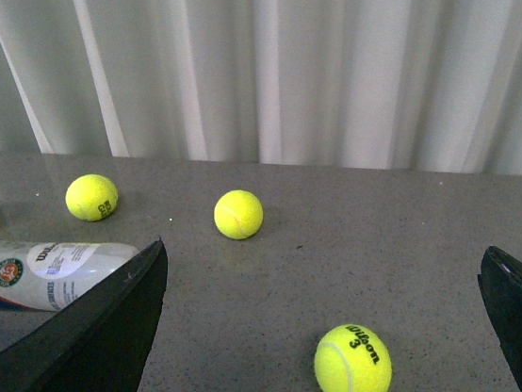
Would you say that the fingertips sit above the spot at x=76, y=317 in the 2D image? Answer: yes
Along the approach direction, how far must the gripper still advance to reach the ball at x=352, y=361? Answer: ~0.111 metres
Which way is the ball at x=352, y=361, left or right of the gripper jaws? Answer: right
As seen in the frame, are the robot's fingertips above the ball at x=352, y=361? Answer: yes
